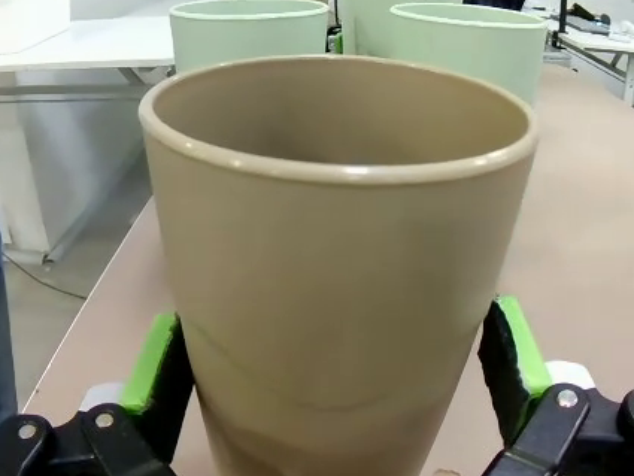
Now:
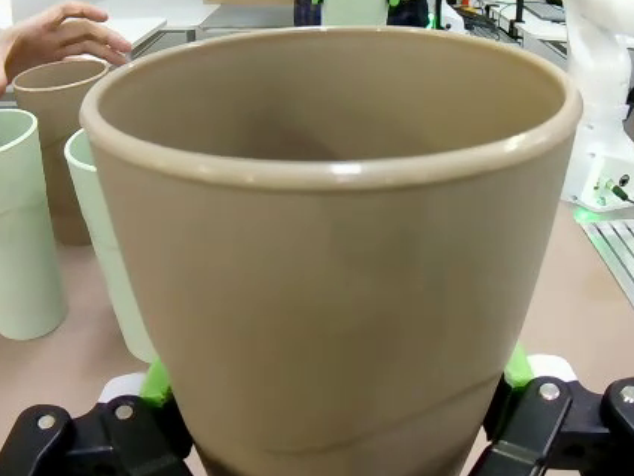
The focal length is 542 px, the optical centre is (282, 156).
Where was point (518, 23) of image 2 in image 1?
[561, 33]
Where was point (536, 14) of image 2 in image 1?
[575, 26]
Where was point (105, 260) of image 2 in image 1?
hidden
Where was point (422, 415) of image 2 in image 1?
on the gripper
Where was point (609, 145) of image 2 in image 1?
out of view
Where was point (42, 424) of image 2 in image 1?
on the gripper
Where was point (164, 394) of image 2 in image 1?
on the gripper
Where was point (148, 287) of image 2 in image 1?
on the gripper
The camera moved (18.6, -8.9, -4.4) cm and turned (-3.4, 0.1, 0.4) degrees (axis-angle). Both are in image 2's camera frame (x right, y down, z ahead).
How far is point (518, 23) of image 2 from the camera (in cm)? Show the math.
In image 1: (561, 33)
Lens distortion: too large to triangulate
Depth ≈ 202.5 cm
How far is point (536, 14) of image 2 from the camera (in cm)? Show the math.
In image 1: (575, 26)
Lens distortion: too large to triangulate
Depth ≈ 220.2 cm
